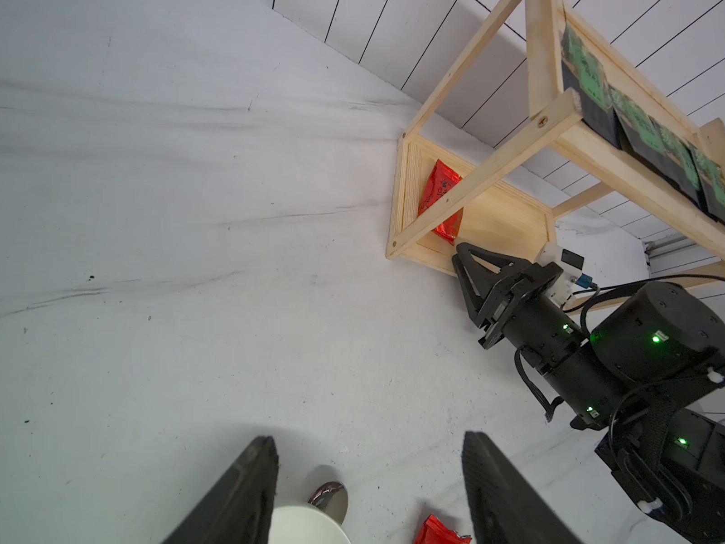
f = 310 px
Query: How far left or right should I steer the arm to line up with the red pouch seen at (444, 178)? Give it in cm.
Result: 10.9 cm right or so.
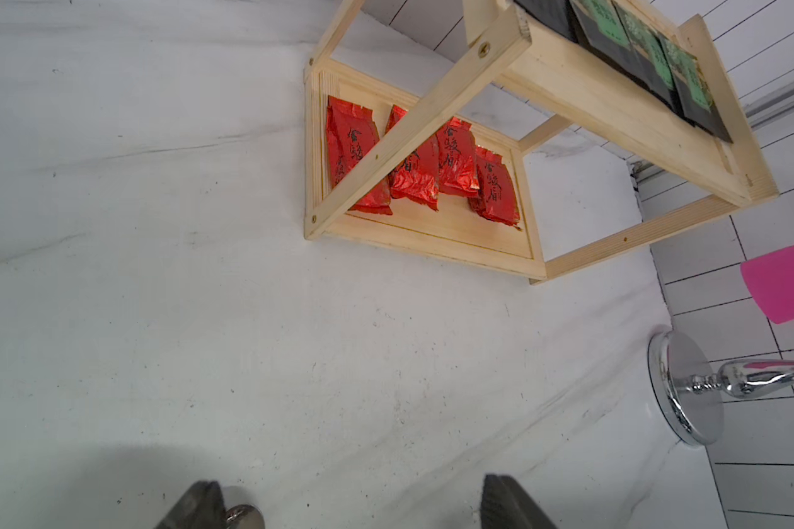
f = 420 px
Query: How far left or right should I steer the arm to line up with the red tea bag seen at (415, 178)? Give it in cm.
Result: 7.1 cm right or so.
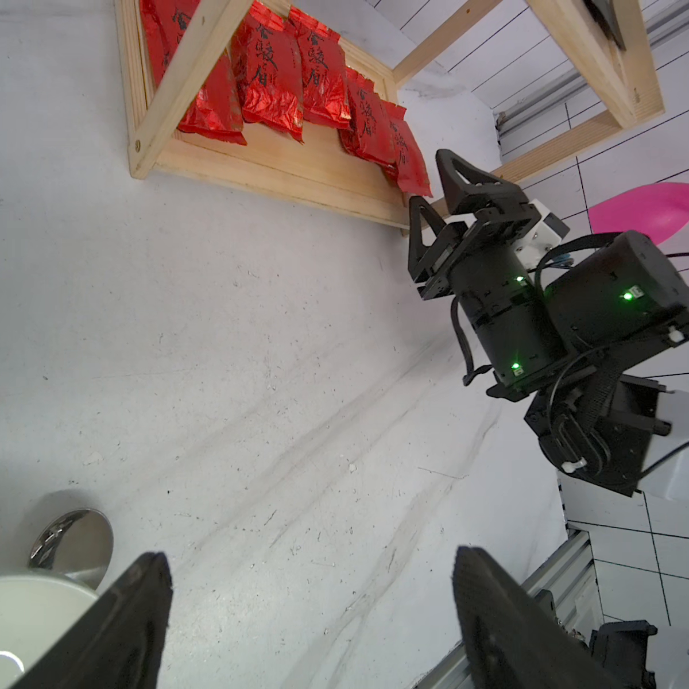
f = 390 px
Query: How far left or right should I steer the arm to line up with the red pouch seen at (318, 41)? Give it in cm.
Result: 1.6 cm right or so.
